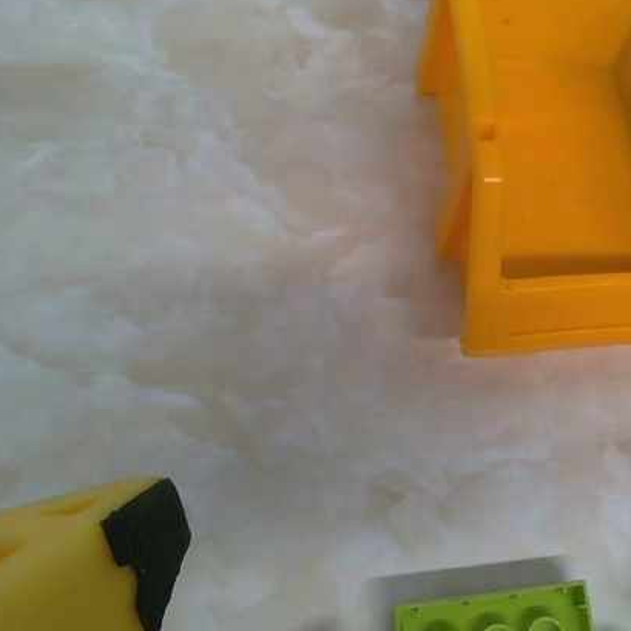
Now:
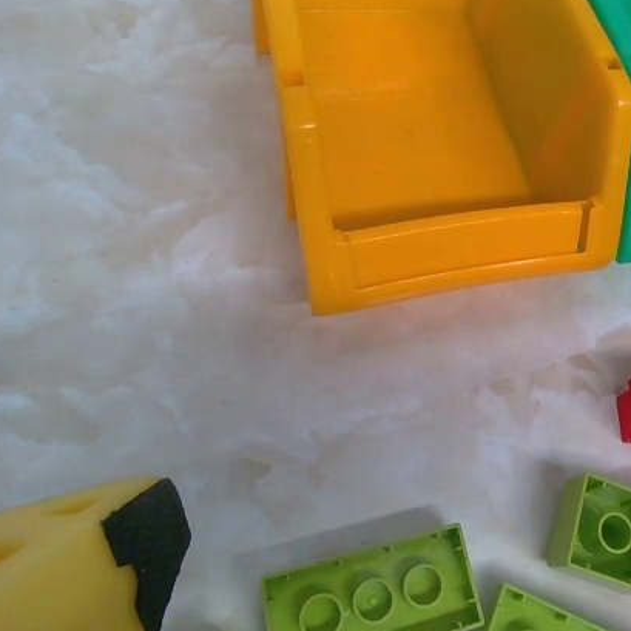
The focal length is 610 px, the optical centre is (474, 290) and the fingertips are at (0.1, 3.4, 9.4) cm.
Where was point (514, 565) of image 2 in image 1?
out of view
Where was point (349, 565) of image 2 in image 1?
[477, 607]
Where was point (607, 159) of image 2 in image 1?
out of view
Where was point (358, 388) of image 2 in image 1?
[490, 429]
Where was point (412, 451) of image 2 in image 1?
[537, 499]
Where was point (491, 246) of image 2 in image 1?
out of view
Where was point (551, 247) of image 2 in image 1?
out of view
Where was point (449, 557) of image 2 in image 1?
[572, 614]
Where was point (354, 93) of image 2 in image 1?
[511, 142]
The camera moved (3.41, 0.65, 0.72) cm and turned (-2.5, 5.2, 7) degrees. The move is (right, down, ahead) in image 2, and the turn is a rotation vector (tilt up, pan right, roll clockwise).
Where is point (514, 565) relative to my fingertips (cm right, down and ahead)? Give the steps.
Match in image 1: out of view, so can't triangulate
Depth by eye ≈ 21.3 cm
Right of the camera = (x - centre x) · depth / focal length = (514 - 474) · 21.3 / 610 = 1.4 cm
Down from the camera = (y - centre y) · depth / focal length = (565 - 290) · 21.3 / 610 = 9.6 cm
From the fingertips = (right, down, depth) - fingertips = (1.4, 9.6, 21.3) - (0.1, 3.4, 9.4) = (1.3, 6.2, 11.9) cm
Would the fingertips close on that exact spot? no
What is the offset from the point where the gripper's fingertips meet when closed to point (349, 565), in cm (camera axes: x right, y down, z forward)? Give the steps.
Match in image 1: (477, 607)
Lens distortion: small
Without the rotation = (477, 607) rotated by (2.5, -5.2, -7) degrees = (458, 575)
Parallax in x = 458 - 349 = 109 px
Pixels from centre = 458 - 474 = -16 px
Depth = (focal length · move right - pixels from centre · move ahead) / parallax = (610 · 3.41 - (-16) · 0.72) / 109 = (2080.1 - (-11.52)) / 109 = 2091.62 / 109 = 19.2 cm
Right of the camera = (x - centre x) · depth / focal length = (349 - 474) · 19.2 / 610 = -3.9 cm
Down from the camera = (y - centre y) · depth / focal length = (565 - 290) · 19.2 / 610 = 8.7 cm
From the fingertips = (right, down, depth) - fingertips = (-3.9, 8.7, 19.2) - (0.1, 3.4, 9.4) = (-4.0, 5.3, 9.8) cm
Would the fingertips close on that exact spot? no
